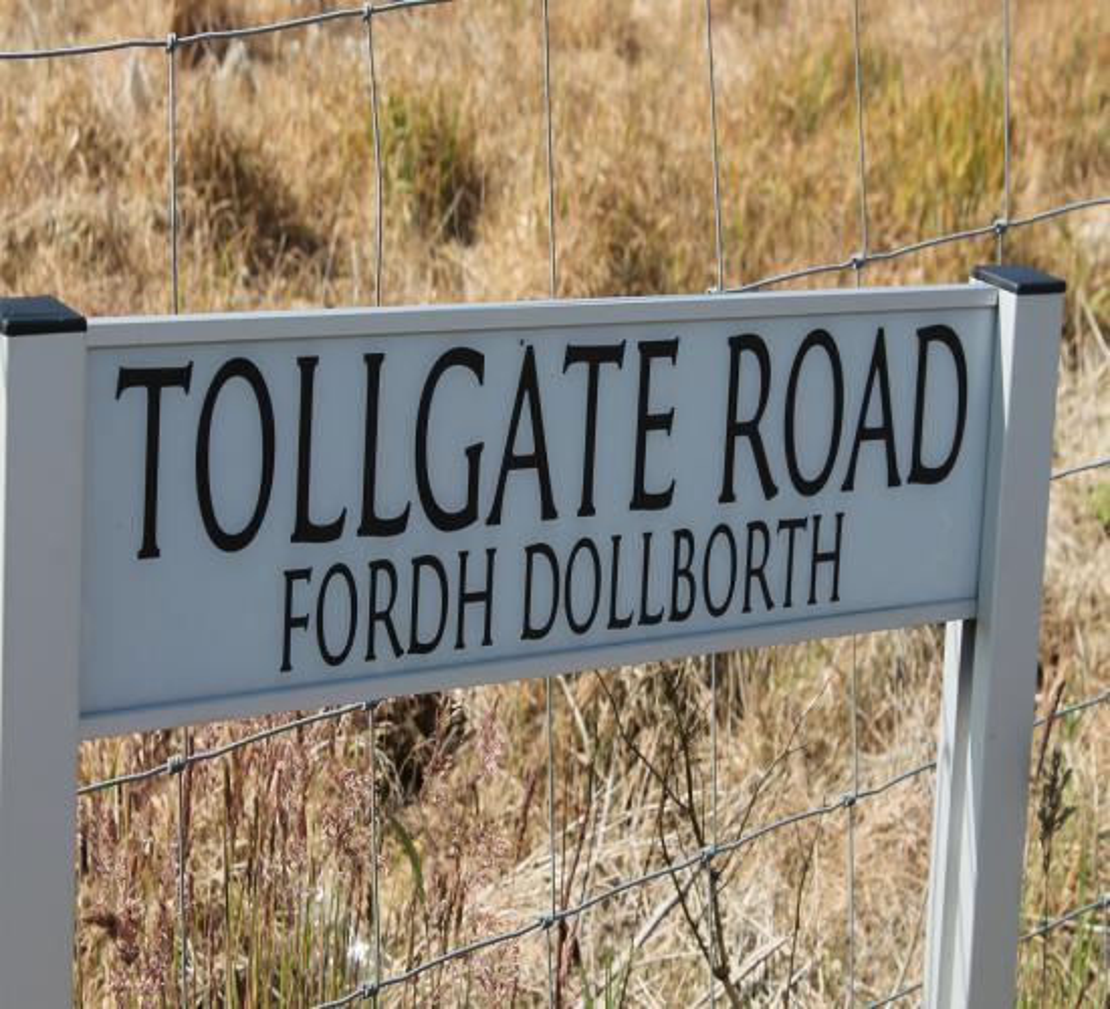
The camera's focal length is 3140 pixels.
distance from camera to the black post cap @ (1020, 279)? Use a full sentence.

The photo places the black post cap @ (1020, 279) at a depth of 2.10 meters.

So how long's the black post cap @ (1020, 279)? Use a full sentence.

The longest measurement of the black post cap @ (1020, 279) is around 0.06 meters.

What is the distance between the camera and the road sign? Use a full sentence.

Looking through the camera, the road sign is about 1.92 meters away.

